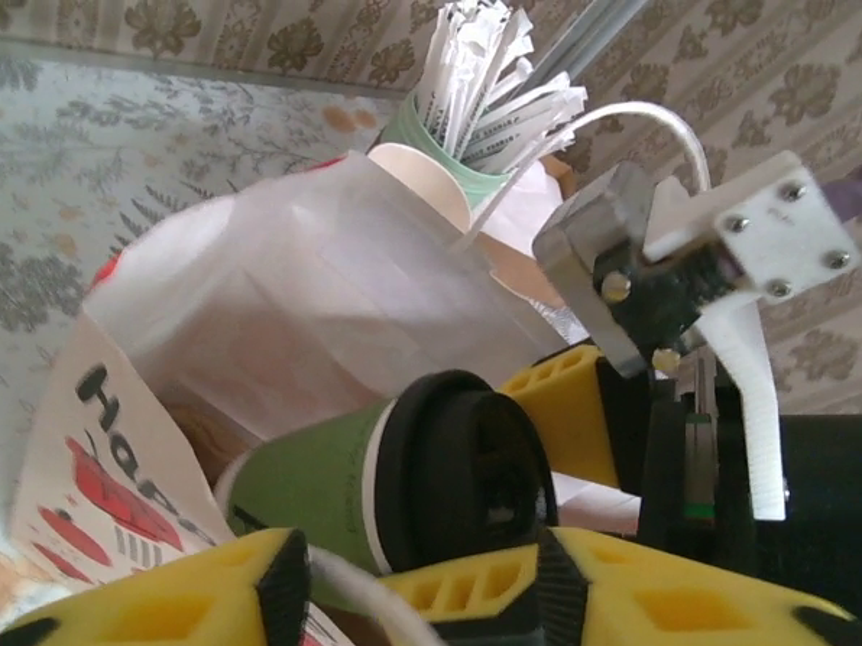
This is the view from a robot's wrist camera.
Q1. After turning the picture upside down, would the cream cup end up nearer the top edge than the takeout coffee?
A1. No

Q2. To focus on the cream cup instead of the takeout coffee, should a photographer set the lens nearer or farther?
A2. Farther

